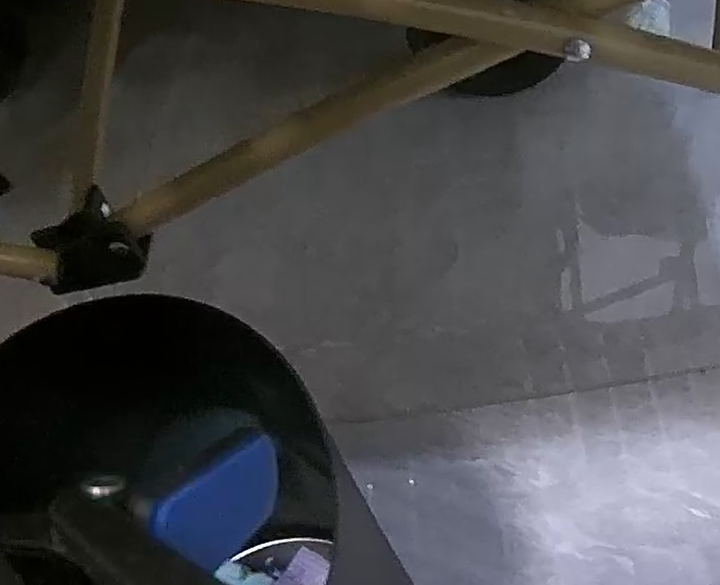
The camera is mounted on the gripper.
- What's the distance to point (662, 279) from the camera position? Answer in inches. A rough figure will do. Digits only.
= 24
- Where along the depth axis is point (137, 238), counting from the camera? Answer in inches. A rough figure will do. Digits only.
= 13
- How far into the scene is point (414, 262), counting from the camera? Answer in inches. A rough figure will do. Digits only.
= 27
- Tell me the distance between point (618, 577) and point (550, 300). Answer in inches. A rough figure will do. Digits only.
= 9
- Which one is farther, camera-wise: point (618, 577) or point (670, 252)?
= point (670, 252)
